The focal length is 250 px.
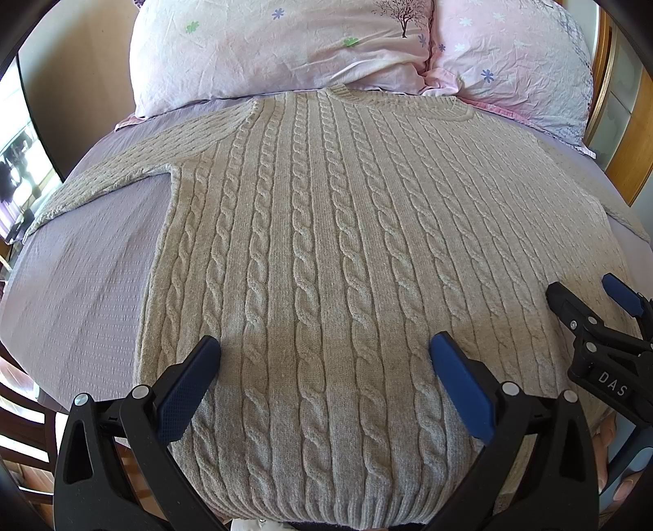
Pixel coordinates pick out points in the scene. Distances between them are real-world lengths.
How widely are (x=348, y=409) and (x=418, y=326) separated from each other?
0.171ft

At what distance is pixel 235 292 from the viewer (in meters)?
0.13

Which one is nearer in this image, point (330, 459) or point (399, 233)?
point (330, 459)

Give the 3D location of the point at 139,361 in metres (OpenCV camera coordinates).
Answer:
(-0.096, 0.049, 0.097)

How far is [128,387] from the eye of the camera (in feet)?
0.32

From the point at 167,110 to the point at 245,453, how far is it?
481 millimetres

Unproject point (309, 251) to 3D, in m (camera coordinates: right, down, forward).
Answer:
(-0.009, -0.009, 0.140)

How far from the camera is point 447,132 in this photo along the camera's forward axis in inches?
9.06

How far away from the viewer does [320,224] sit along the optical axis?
151 mm

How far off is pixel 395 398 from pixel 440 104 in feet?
1.25

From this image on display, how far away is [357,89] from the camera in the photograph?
1.002ft

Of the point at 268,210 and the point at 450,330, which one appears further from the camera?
the point at 268,210

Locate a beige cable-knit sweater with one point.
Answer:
(326, 245)

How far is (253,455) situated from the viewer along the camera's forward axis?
8.2 cm

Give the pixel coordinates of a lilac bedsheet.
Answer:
[82,277]

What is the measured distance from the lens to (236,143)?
209 millimetres

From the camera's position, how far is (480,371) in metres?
0.07

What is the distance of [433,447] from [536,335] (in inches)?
3.51

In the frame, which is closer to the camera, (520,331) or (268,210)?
(520,331)
